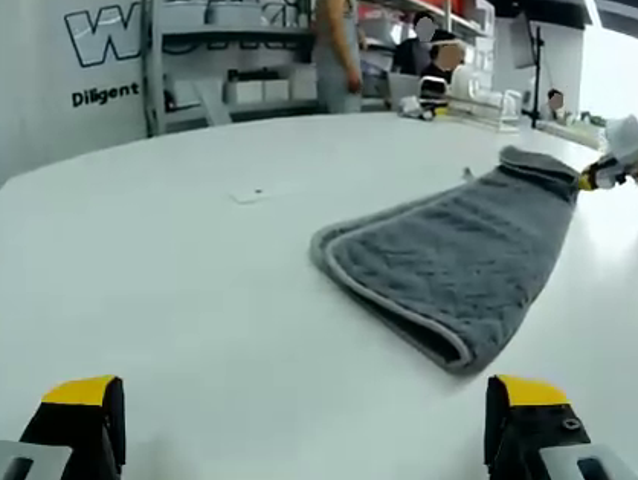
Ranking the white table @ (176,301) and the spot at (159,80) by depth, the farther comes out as the spot at (159,80).
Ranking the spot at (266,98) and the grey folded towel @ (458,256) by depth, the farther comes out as the spot at (266,98).
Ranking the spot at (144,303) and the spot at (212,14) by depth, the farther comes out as the spot at (212,14).
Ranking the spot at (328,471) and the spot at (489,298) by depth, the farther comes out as the spot at (489,298).
